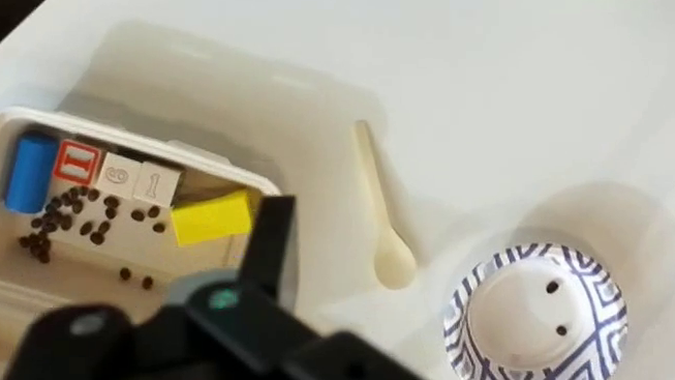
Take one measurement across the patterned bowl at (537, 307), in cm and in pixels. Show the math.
True span ≈ 15.1 cm
Opposite edges: (444, 316), (626, 318)
Span in pixels = √((626 − 444)² + (318 − 316)²) = 182 px
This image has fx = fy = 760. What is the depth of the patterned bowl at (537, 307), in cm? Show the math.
Distance = focal length × true span ÷ span in pixels = 760 × 15.1 ÷ 182 = 63.1 cm
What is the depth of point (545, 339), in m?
0.66
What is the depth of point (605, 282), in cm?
62.2
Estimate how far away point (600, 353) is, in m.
0.64
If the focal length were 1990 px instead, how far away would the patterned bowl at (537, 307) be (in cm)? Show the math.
Distance = focal length × true span ÷ span in pixels = 1990 × 15.1 ÷ 182 = 165.1 cm
